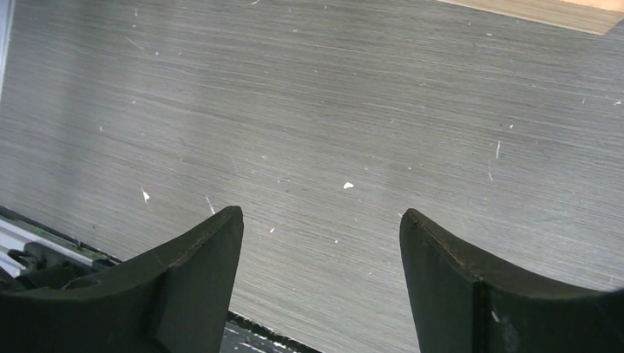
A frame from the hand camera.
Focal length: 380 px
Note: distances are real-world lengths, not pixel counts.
1. Pixel column 102, row 321 to pixel column 580, row 170, how far?
38.7 cm
2. Looking at this photo, what's the depth of pixel column 64, row 224?
56.8 cm
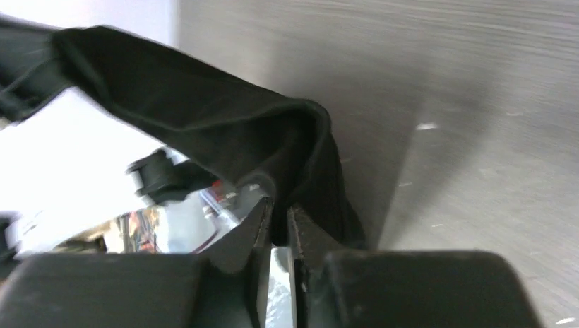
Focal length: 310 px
3. Pixel column 424, row 104 to pixel column 416, row 228, how far?
12.3 cm
4. Looking at this photo, what's the depth of pixel column 416, row 228?
31.0 cm
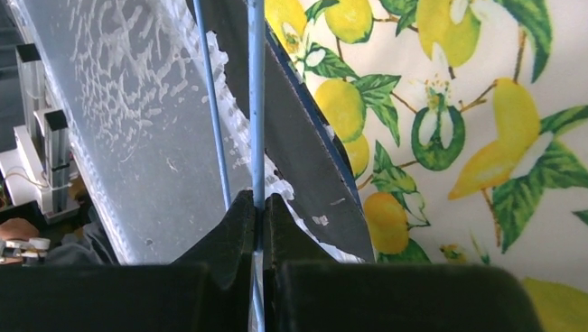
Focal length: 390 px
5. Pixel column 582, row 296 to pixel column 417, row 146, how far?
5.3 cm
6. Looking at this photo, what's the depth of pixel column 582, row 296?
9.1 cm
